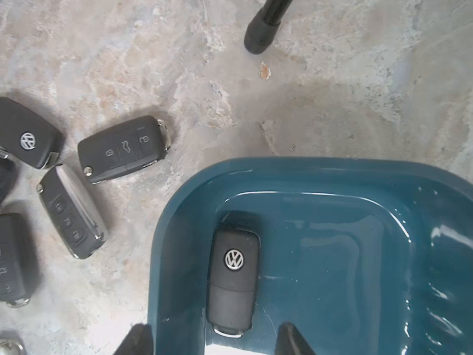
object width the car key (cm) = 3.3
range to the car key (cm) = 18.7
